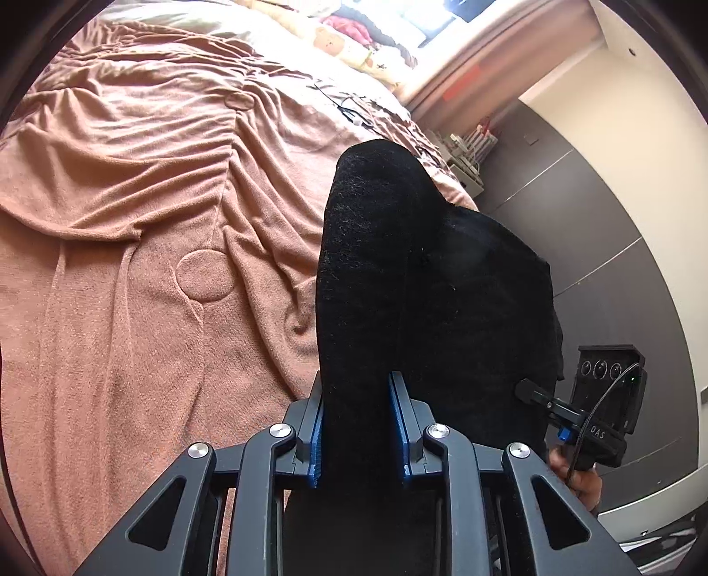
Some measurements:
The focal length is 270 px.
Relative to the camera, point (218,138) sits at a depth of 26.8 cm.
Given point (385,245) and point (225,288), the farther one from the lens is point (225,288).
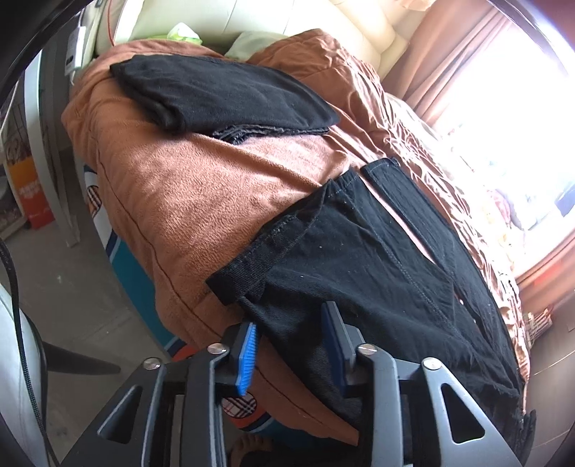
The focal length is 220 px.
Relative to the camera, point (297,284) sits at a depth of 12.1 cm.
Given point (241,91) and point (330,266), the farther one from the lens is point (241,91).
